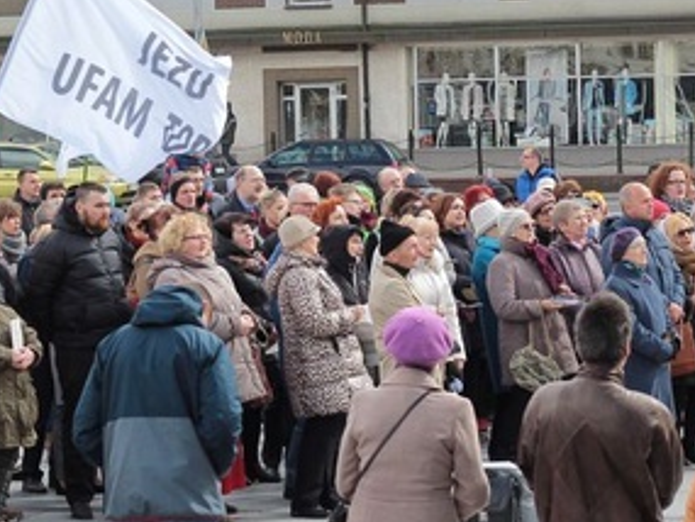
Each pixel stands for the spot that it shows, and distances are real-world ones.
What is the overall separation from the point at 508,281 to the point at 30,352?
3281 mm

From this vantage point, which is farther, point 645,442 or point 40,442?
point 40,442

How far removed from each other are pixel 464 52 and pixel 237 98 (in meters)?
5.03

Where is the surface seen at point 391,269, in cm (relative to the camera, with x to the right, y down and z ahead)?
(26, 5, 1691)

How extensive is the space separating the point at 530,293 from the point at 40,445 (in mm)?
3586

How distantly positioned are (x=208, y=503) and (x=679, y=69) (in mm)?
50534

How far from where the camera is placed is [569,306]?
17.6 meters

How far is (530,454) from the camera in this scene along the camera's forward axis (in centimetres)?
1010

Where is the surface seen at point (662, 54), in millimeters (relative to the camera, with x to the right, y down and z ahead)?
(6654, -4360, 60241)

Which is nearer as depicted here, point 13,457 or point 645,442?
point 645,442

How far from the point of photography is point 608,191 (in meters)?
56.2

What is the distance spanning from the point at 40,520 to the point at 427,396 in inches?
306

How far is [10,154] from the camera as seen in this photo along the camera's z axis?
5367 centimetres

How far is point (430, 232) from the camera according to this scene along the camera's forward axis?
670 inches

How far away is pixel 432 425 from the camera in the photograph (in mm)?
9909

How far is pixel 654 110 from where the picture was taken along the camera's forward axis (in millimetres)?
60466

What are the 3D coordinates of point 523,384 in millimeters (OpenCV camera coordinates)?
(1047, 735, 16993)

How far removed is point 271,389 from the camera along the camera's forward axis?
1819 centimetres

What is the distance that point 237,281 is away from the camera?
17914mm

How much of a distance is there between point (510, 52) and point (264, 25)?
17.3 feet

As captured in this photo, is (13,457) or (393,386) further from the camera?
(13,457)
